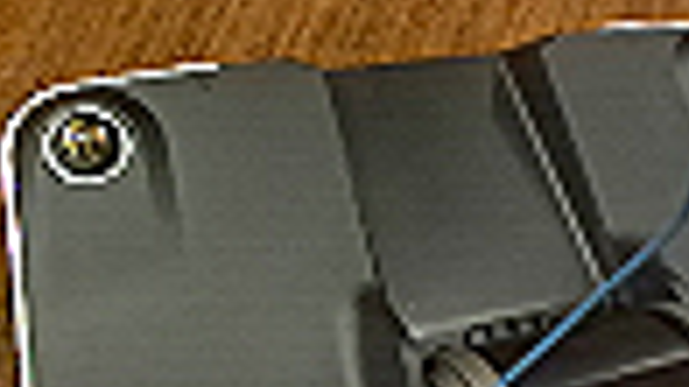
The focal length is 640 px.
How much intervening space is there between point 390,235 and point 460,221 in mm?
61

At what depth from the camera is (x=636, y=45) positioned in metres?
0.568

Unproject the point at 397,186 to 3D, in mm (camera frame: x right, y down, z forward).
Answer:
(42, -5, 506)

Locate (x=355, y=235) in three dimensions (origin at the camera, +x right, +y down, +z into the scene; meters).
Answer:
(0.008, 0.030, 0.451)

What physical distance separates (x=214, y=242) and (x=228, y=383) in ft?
0.309

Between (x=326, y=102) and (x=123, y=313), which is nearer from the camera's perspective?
(x=123, y=313)

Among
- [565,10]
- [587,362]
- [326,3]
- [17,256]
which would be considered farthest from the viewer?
[326,3]

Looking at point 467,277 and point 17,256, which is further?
point 467,277

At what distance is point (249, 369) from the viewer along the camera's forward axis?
1.350ft

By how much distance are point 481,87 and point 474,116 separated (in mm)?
27

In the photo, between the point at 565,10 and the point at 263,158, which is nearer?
the point at 263,158

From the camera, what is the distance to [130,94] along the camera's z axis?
1.519 feet

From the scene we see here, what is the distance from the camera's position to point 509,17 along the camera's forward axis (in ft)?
2.080

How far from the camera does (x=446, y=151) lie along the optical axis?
52.7cm

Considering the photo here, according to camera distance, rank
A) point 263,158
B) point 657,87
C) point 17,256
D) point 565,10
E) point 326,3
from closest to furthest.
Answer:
point 17,256 → point 263,158 → point 657,87 → point 565,10 → point 326,3

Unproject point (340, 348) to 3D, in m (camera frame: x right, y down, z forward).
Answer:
(-0.002, 0.103, 0.420)

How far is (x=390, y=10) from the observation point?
854 millimetres

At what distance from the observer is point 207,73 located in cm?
47.9

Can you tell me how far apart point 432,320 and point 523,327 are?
7.3cm

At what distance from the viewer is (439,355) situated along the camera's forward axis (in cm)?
38.4

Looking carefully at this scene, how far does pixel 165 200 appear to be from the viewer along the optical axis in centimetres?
44.2

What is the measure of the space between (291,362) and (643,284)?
0.920 feet

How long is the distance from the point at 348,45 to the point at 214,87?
37.6 cm
